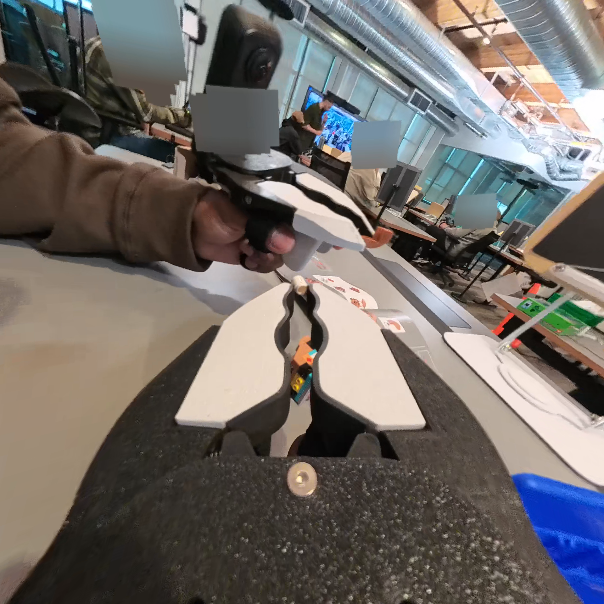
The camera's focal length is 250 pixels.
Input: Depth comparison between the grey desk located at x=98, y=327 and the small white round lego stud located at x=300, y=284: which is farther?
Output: grey desk
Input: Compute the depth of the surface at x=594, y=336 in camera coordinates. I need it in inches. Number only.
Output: 59.9
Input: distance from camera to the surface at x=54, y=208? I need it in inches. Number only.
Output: 8.7
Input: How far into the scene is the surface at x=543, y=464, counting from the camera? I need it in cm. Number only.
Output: 26.1
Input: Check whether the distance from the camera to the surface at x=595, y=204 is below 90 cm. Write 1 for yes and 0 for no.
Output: 1
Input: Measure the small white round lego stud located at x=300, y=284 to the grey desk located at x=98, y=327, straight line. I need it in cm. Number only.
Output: 16.9
